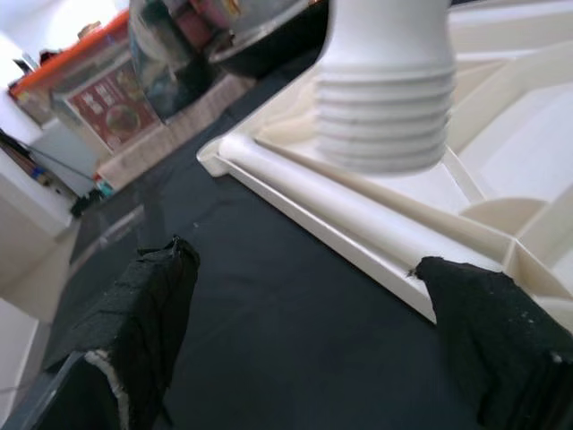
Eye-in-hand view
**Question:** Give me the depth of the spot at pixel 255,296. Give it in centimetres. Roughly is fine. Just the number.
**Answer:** 30

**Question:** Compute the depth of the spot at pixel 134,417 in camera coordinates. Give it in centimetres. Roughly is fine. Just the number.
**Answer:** 7

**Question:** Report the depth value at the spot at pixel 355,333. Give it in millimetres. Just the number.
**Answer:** 225

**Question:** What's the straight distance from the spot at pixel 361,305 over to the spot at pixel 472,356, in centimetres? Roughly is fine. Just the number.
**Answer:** 17

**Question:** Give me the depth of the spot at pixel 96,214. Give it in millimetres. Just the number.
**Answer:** 720

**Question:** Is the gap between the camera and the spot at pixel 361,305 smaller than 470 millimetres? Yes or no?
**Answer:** yes

